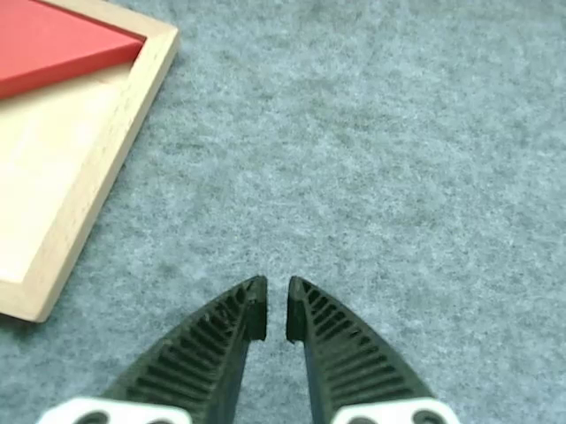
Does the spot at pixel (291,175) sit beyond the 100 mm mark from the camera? Yes
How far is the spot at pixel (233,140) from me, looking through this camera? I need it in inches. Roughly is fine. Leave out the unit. 6
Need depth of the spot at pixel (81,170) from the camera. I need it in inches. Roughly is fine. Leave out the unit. 5
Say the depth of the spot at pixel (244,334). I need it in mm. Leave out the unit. 104
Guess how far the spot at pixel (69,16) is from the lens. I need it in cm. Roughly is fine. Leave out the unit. 15
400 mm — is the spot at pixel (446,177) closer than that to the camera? Yes
